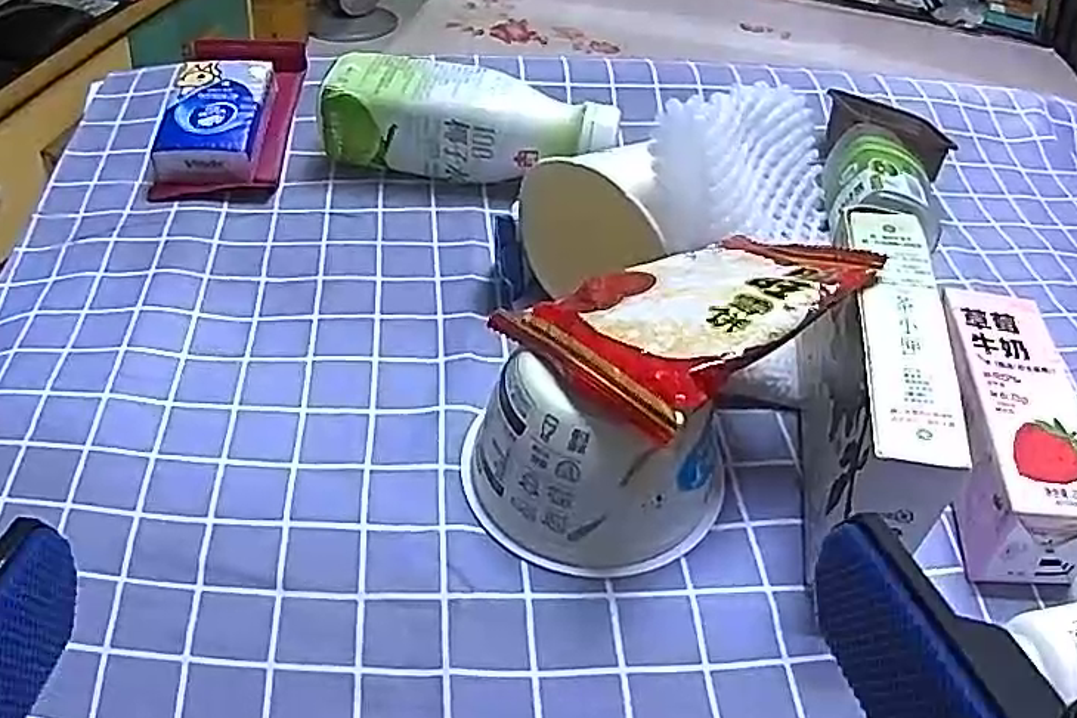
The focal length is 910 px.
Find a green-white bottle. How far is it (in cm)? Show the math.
Pixel: (442, 121)
Edge pixels: (460, 183), (475, 66)
Span in the image = sqrt((475 - 460)**2 + (183 - 66)**2) = 118 px
Real span ~ 6.0 cm
Depth = focal length * real span / span in the image = 910 * 6.0 / 118 = 46.3 cm
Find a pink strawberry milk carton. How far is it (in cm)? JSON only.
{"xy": [1031, 446], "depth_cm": 26.1}
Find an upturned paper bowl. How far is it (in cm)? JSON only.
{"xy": [590, 476], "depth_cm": 26.5}
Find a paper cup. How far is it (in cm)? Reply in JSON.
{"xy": [590, 225], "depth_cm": 35.7}
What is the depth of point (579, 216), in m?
0.360
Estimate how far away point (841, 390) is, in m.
0.274
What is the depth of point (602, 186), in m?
0.346
